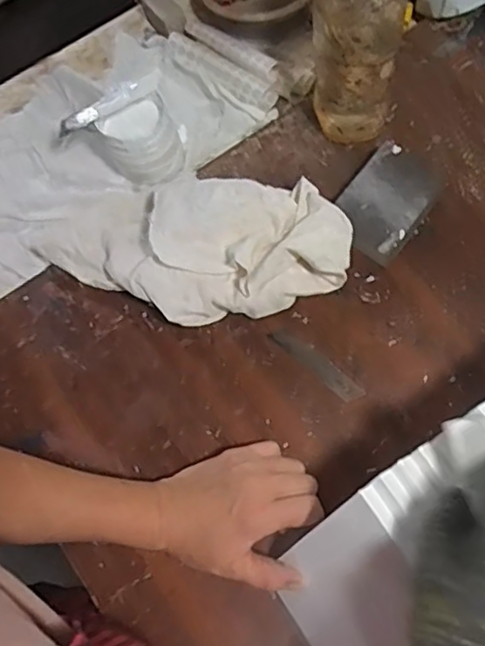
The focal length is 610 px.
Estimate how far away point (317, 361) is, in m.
0.54
